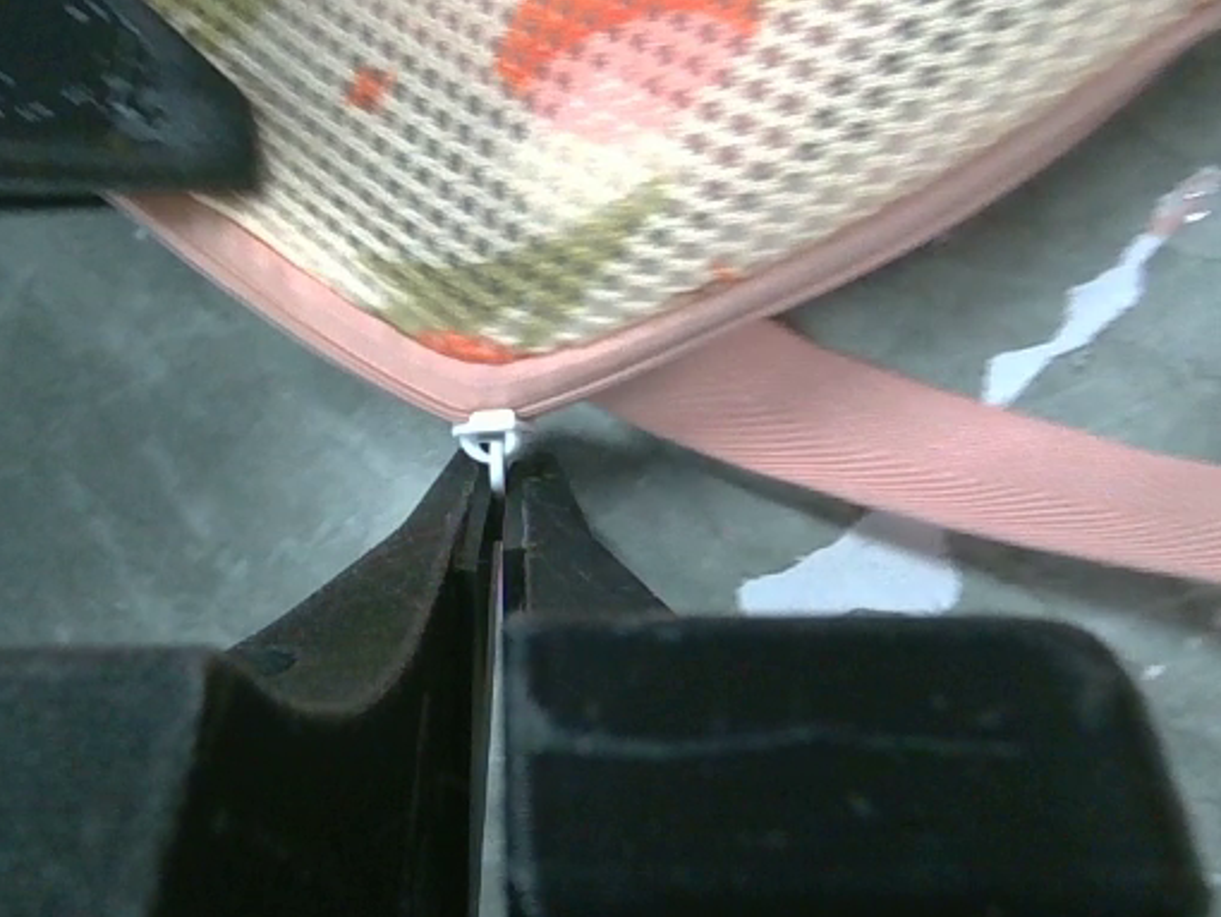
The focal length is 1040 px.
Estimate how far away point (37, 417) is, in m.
0.192
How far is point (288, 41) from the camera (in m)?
0.128
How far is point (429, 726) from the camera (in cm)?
5.4
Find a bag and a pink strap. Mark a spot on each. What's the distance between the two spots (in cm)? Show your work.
Bag: pixel (661, 37), depth ≈ 11.6 cm
Pink strap: pixel (774, 403), depth ≈ 13.3 cm
Gap across the image ≈ 4.5 cm
Depth gap = 13.3 − 11.6 = 1.7 cm
Total distance = √(gap across the image² + depth gap²) = √(4.5² + 1.7²) = 4.8 cm
